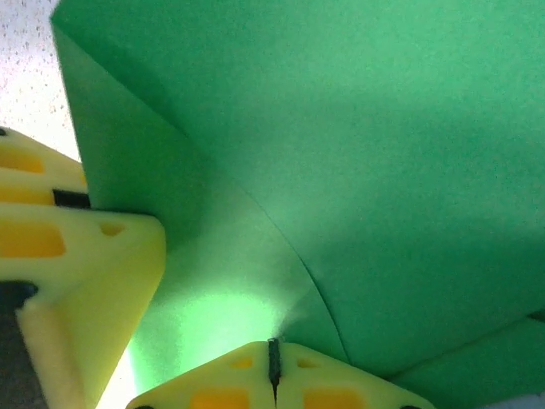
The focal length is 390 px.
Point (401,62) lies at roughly 7 centimeters from the camera.
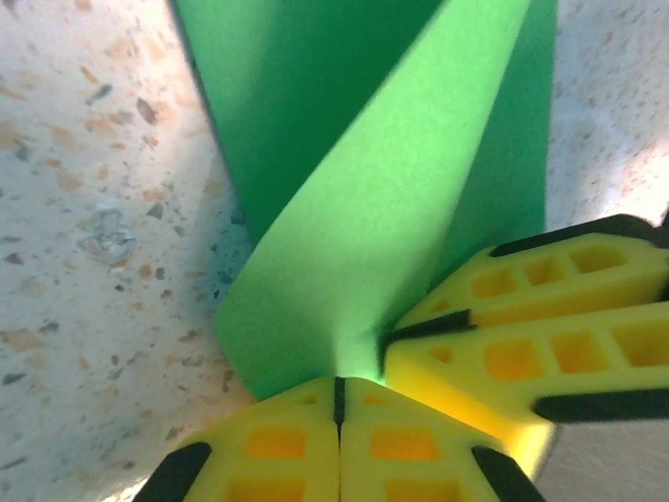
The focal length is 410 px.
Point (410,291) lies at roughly 10 centimeters from the camera.
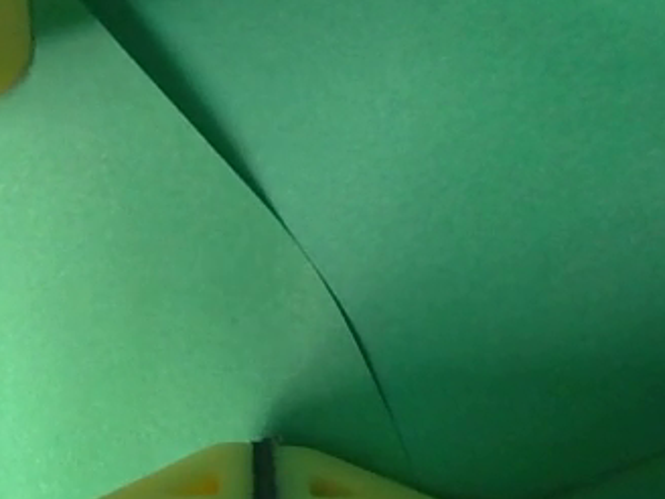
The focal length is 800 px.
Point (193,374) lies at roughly 10 centimeters from the camera.
